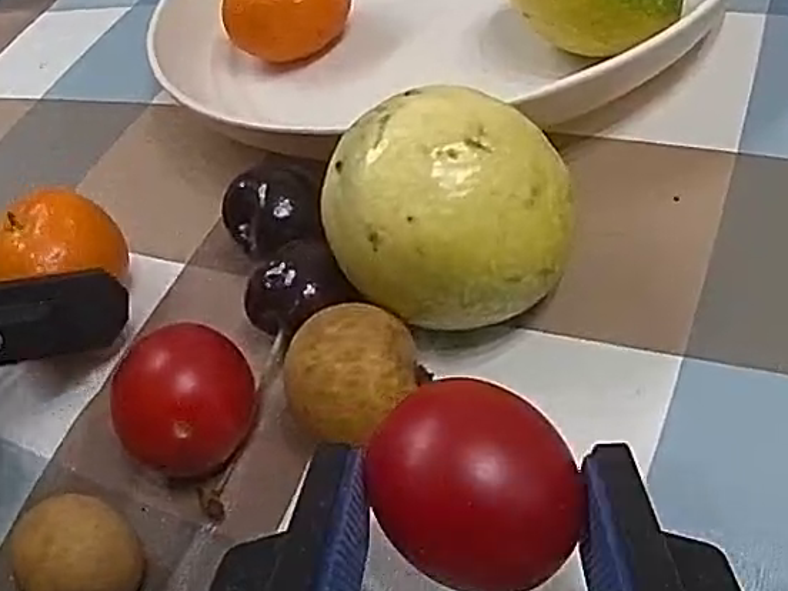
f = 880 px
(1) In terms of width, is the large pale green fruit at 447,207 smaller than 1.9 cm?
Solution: nope
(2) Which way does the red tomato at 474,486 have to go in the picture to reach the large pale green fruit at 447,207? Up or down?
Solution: up
